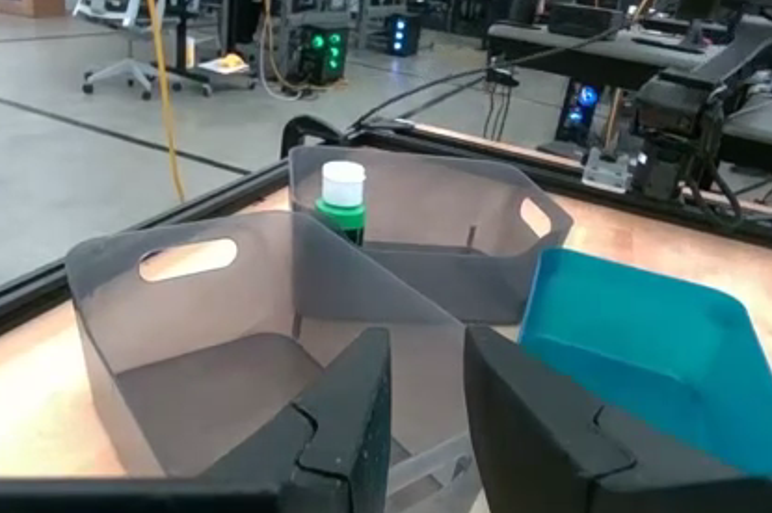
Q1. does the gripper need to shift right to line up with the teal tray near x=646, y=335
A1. Yes

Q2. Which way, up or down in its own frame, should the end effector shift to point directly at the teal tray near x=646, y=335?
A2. down

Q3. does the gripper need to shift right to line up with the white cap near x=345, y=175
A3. No

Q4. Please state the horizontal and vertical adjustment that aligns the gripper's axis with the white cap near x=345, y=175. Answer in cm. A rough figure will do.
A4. 3 left and 4 down

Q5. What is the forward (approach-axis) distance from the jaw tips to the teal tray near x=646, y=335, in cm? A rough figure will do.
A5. 26

